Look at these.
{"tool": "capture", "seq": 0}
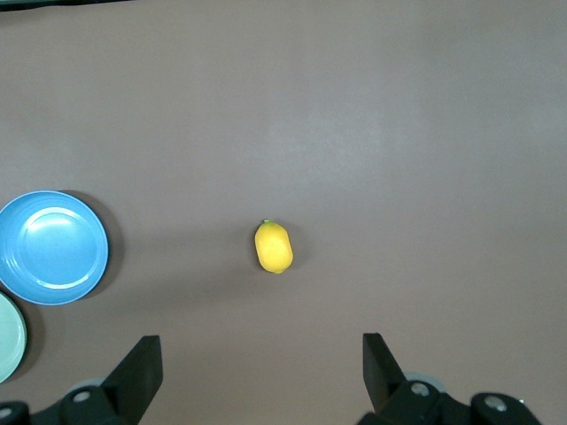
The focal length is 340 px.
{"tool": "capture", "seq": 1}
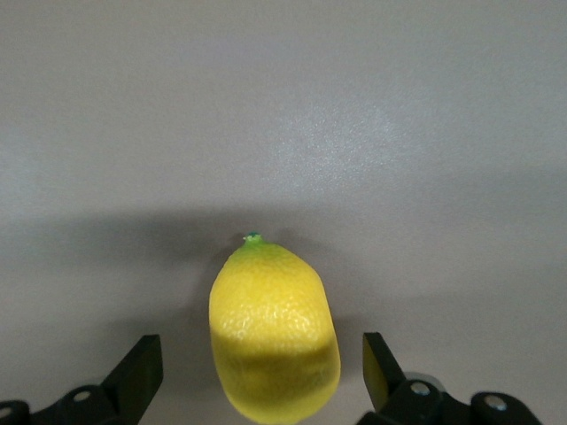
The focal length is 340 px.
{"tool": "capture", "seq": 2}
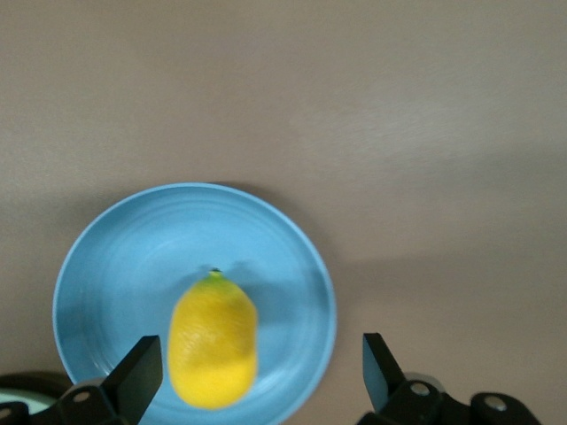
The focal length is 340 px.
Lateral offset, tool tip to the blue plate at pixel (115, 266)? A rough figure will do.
Left by 11 cm
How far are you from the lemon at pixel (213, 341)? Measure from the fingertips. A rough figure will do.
6 cm
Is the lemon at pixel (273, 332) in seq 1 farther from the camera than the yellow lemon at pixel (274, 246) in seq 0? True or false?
False
